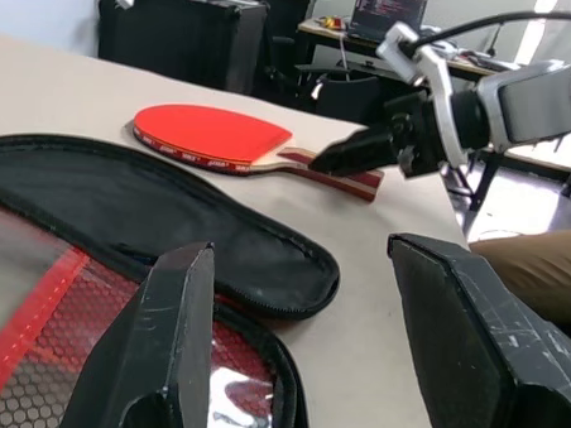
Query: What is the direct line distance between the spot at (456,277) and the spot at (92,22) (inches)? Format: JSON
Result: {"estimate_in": 53.7}
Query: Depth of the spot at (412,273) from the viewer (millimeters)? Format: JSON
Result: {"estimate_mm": 95}
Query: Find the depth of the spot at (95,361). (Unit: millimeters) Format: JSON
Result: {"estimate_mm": 65}
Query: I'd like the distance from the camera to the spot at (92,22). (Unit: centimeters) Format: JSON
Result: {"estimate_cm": 123.2}
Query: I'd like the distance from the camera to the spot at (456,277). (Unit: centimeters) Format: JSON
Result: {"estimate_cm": 7.7}
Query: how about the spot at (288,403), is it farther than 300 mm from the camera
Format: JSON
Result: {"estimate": false}
